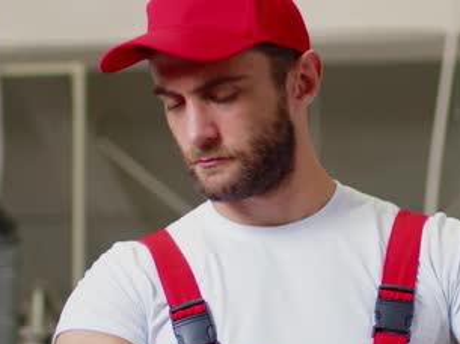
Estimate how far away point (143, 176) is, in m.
4.104
